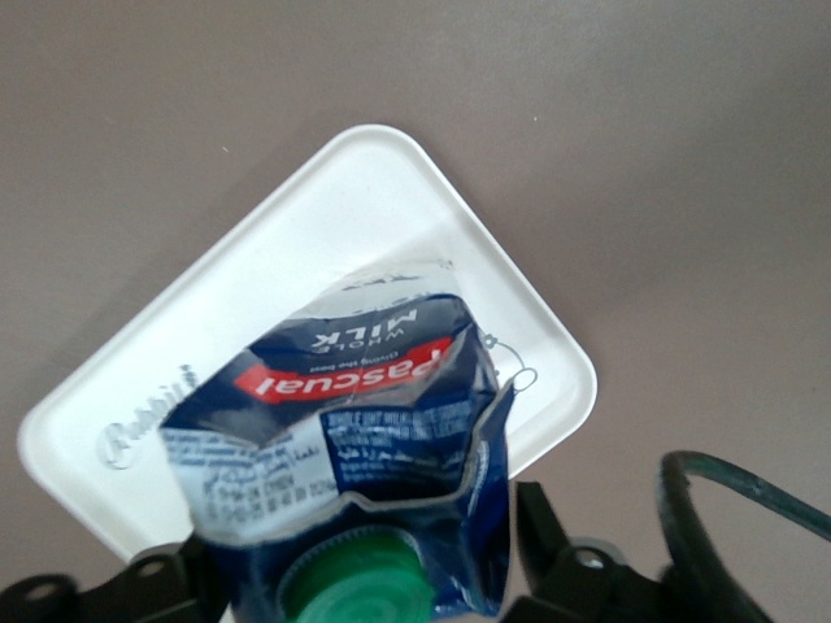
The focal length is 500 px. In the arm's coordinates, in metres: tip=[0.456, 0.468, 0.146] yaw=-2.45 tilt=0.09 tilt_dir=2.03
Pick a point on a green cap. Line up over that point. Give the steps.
Green cap: pixel (357, 587)
Spot straight below the gripper: (403, 365)
Gap right in the image: about 0.000 m
Gap up in the image: about 0.018 m (measured in the arm's xy plane; from this camera angle, the point appears below the landing spot)
Image right, in the arm's axes = (cos(yaw), sin(yaw)) = (cos(-2.45), sin(-2.45)) = (-0.770, -0.638)
Image up, in the arm's axes = (-sin(yaw), cos(yaw)) = (0.638, -0.770)
Move = gap right * image right + gap up * image up = 0.000 * (-0.770, -0.638) + 0.018 * (0.638, -0.770) = (0.011, -0.014) m
New position = tip + move = (0.456, 0.468) + (0.011, -0.014) = (0.467, 0.454) m
Length of the move = sqrt(0.011^2 + (-0.014)^2) = 0.018 m
Lined up already (within 0.02 m)? 0.018 < 0.02, so yes
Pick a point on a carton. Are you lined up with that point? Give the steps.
Carton: pixel (351, 441)
Spot straight below the gripper: (403, 365)
Gap right in the image: about -0.001 m
Gap up in the image: about 0.045 m (measured in the arm's xy plane; from this camera angle, the point appears below the landing spot)
Image right, in the arm's axes = (cos(yaw), sin(yaw)) = (cos(-2.45), sin(-2.45)) = (-0.770, -0.638)
Image up, in the arm's axes = (-sin(yaw), cos(yaw)) = (0.638, -0.770)
Move = gap right * image right + gap up * image up = -0.001 * (-0.770, -0.638) + 0.045 * (0.638, -0.770) = (0.029, -0.034) m
New position = tip + move = (0.456, 0.468) + (0.029, -0.034) = (0.485, 0.434) m
Length of the move = sqrt(0.029^2 + (-0.034)^2) = 0.045 m
Lined up (within 0.02 m)? 0.045 >= 0.02, so no
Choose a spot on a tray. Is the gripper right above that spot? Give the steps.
Tray: pixel (117, 428)
Spot straight below the gripper: (403, 365)
Gap right in the image: about -0.170 m
Gap up in the image: about -0.034 m
Image right, in the arm's axes = (cos(yaw), sin(yaw)) = (cos(-2.45), sin(-2.45)) = (-0.770, -0.638)
Image up, in the arm's axes = (-sin(yaw), cos(yaw)) = (0.638, -0.770)
Move = gap right * image right + gap up * image up = -0.170 * (-0.770, -0.638) + (-0.034) * (0.638, -0.770) = (0.109, 0.135) m
New position = tip + move = (0.456, 0.468) + (0.109, 0.135) = (0.565, 0.603) m
Length of the move = sqrt(0.109^2 + 0.135^2) = 0.174 m
Lined up (within 0.02 m)? 0.174 >= 0.02, so no
